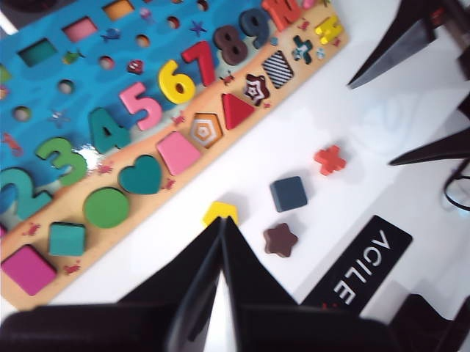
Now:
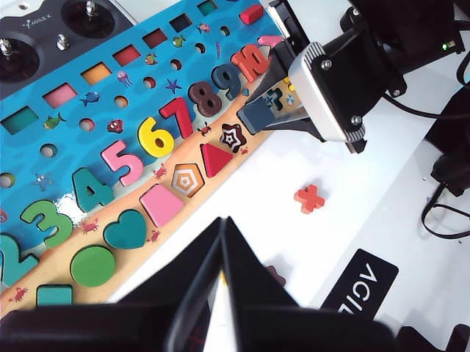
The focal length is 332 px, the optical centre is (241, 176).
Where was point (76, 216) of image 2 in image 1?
[91, 157]
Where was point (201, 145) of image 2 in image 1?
[223, 95]
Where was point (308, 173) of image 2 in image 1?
[331, 133]
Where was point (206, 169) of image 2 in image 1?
[226, 121]
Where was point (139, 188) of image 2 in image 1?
[157, 134]
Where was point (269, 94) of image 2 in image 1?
[299, 45]
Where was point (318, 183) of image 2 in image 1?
[341, 145]
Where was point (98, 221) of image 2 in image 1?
[113, 163]
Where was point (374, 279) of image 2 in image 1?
[387, 246]
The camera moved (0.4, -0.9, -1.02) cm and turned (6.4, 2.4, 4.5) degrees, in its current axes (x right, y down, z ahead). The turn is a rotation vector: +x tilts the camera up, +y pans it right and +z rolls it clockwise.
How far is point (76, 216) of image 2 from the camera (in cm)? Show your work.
Same point in image 1: (91, 157)
Lens distortion: small
Corrected for the turn = (91, 157) rotated by (-6.4, -2.4, -4.5) degrees = (74, 207)
Parallax in y = 207 − 216 = -9 px, too small to triangulate
Depth by eye ≈ 28.6 cm
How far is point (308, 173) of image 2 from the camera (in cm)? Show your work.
Same point in image 1: (331, 133)
Lens distortion: small
Corrected for the turn = (331, 133) rotated by (-6.4, -2.4, -4.5) degrees = (313, 164)
Parallax in y = 164 − 173 = -9 px, too small to triangulate
Depth by eye ≈ 40.5 cm
